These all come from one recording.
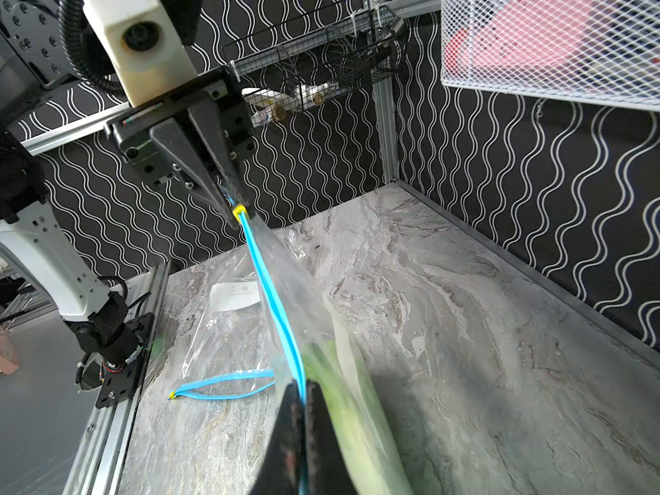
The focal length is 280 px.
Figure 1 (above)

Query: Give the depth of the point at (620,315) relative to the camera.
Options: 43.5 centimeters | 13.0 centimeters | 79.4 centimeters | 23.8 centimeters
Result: 43.5 centimeters
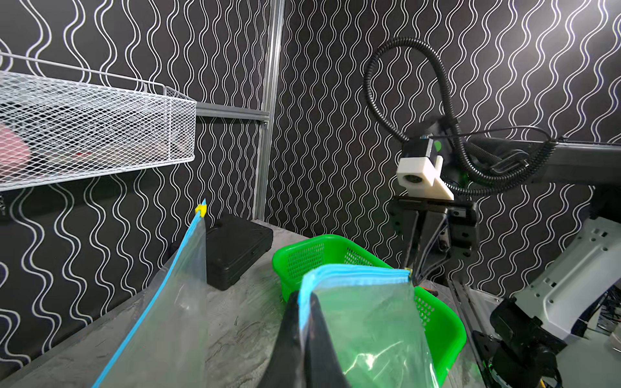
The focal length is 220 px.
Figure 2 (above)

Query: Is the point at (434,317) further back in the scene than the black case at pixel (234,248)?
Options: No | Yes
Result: No
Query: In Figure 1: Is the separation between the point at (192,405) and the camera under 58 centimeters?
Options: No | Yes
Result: Yes
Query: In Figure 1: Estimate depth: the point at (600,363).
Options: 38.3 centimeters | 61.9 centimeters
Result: 38.3 centimeters
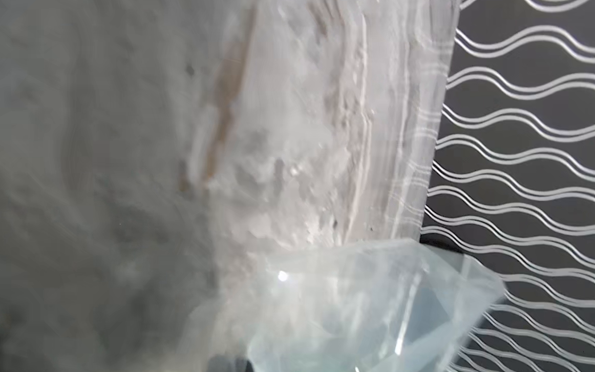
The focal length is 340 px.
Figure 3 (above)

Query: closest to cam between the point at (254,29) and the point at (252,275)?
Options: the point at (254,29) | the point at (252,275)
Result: the point at (254,29)
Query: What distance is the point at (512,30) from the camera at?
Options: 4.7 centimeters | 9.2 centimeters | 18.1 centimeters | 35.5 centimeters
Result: 35.5 centimeters
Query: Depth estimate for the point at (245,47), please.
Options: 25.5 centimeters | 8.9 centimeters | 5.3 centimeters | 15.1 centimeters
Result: 8.9 centimeters
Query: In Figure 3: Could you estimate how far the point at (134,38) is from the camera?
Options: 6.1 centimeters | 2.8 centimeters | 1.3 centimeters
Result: 6.1 centimeters
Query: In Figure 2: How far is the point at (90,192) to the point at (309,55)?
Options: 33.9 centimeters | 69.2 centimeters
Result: 69.2 centimeters
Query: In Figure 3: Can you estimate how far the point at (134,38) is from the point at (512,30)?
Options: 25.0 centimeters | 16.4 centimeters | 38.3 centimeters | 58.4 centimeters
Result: 38.3 centimeters
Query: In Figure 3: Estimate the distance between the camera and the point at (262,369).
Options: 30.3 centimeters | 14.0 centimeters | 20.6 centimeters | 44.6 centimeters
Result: 14.0 centimeters
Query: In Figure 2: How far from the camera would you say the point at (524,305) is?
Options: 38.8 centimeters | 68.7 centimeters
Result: 38.8 centimeters
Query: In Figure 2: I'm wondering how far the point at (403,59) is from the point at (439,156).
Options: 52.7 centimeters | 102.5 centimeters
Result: 52.7 centimeters
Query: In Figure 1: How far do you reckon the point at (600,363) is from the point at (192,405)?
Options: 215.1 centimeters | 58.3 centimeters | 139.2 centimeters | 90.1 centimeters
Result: 58.3 centimeters
